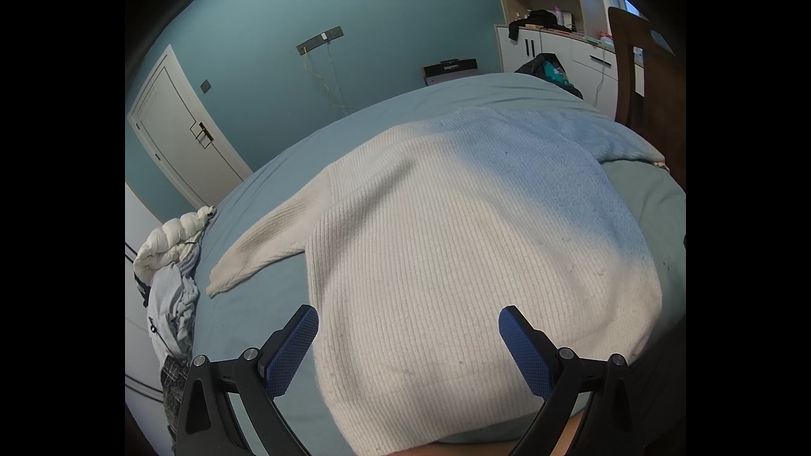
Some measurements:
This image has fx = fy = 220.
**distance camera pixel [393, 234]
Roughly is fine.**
34 centimeters

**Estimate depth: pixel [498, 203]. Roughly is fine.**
31 centimeters

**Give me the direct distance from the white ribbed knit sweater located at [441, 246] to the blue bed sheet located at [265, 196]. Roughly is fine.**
60 centimeters

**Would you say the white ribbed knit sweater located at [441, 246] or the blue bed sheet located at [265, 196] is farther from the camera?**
the blue bed sheet

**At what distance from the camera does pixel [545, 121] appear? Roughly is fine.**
40 centimeters

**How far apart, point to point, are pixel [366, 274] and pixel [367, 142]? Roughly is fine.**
38 centimeters

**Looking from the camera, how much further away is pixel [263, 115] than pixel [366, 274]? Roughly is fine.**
93 centimeters

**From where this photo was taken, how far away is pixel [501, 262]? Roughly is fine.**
26 centimeters

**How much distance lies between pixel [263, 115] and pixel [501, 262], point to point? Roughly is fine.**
195 centimeters

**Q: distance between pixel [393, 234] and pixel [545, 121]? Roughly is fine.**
47 centimeters

